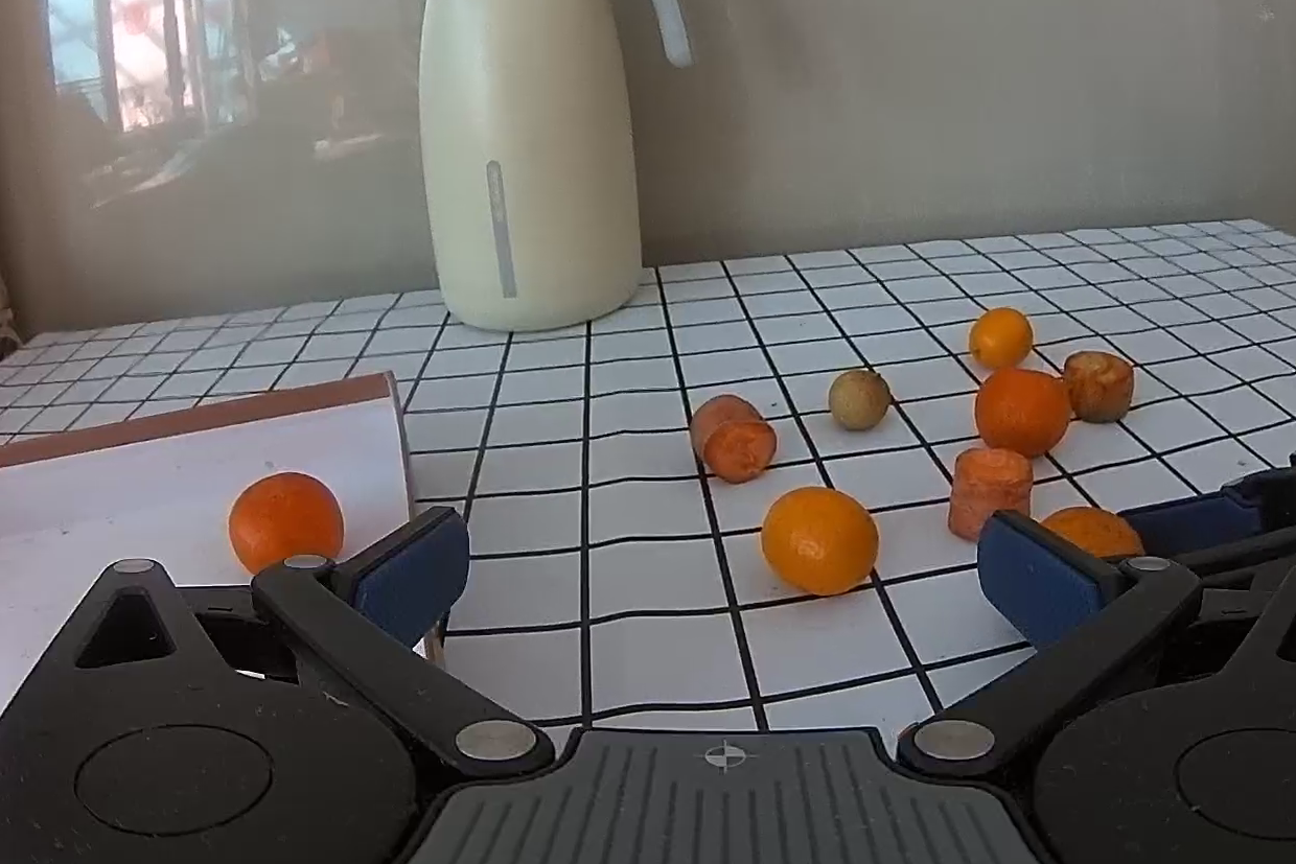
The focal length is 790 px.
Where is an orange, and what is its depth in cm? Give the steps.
Pixel: (816, 531)
Opposite edges: (764, 520), (875, 561)
Span in the image = √((875 − 764)² + (561 − 520)²) = 118 px
True span ≈ 3.7 cm
Depth = focal length × true span ÷ span in the image = 790 × 3.7 ÷ 118 = 24.8 cm
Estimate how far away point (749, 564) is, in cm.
25.6
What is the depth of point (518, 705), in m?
0.20
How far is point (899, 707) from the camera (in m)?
0.19
